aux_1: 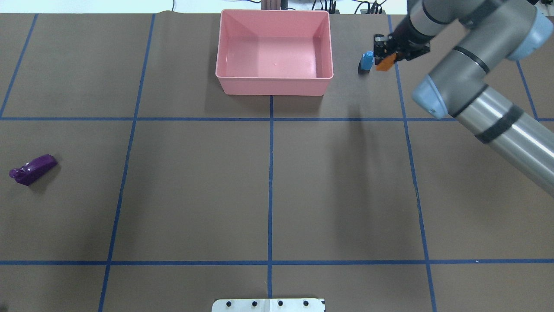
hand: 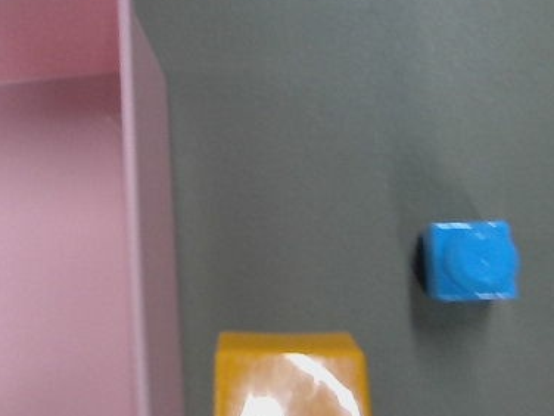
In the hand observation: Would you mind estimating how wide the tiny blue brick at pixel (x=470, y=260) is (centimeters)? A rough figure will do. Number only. 4
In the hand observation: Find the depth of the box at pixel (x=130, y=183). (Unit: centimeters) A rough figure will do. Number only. 24
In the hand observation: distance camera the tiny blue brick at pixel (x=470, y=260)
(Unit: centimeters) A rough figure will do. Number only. 27
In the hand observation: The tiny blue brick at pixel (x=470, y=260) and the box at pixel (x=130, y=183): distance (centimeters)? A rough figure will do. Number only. 13
